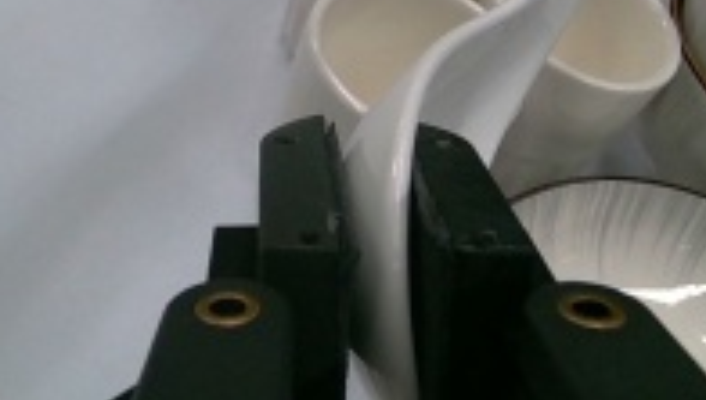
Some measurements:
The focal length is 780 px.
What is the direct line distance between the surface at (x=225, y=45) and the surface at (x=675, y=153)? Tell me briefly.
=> distance from the surface at (x=225, y=45) to the surface at (x=675, y=153) is roughly 16.2 centimeters
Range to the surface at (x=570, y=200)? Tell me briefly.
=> The surface at (x=570, y=200) has a depth from the camera of 24.5 centimeters.
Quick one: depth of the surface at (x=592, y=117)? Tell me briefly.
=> The surface at (x=592, y=117) appears at a camera distance of 24.2 centimeters.
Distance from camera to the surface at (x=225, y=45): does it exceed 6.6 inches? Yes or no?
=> Yes
